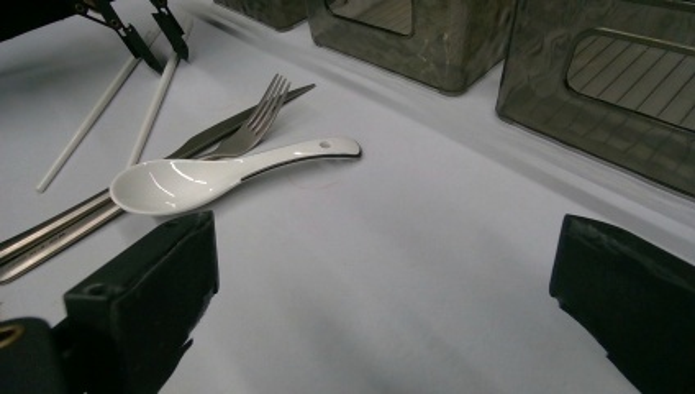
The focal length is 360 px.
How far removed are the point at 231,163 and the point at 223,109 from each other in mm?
82

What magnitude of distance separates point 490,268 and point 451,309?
2.6cm

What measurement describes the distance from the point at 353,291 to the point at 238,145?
0.127 metres

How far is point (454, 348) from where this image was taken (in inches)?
5.23

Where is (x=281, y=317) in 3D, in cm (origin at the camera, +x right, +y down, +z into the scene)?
(-2.8, 5.2, 15.2)

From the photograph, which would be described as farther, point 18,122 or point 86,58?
point 86,58

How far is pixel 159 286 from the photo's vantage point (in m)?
0.065

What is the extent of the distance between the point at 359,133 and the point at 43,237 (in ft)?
0.628

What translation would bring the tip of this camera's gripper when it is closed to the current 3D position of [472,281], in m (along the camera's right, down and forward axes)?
(0.044, 0.029, 0.036)

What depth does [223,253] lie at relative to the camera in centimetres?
17.8

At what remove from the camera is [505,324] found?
0.136 metres

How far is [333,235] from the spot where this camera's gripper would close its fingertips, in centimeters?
6.6

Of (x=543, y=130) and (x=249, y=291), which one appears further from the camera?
(x=543, y=130)

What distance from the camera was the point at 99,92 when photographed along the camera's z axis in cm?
31.4

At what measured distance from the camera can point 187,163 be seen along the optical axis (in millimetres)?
195

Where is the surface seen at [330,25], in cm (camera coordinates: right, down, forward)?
(-1.3, -13.4, 27.8)

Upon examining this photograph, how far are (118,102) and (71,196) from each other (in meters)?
0.107

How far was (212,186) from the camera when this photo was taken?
0.650ft

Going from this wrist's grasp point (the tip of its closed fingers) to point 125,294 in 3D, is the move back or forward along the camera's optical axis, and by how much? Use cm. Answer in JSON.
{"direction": "back", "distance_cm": 5.5}

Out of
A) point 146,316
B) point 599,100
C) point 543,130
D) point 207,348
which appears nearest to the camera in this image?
point 146,316

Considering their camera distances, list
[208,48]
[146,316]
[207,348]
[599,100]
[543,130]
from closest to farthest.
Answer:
1. [146,316]
2. [207,348]
3. [599,100]
4. [543,130]
5. [208,48]

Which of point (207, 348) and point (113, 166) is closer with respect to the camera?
point (207, 348)

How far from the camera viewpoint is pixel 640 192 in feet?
0.541

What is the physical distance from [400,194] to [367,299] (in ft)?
0.194

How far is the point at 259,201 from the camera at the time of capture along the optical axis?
19.8 centimetres

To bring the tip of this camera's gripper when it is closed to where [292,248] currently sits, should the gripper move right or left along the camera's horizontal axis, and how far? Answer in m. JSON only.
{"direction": "left", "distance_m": 0.035}

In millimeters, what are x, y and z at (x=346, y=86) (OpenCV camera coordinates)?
(0, -80, 257)
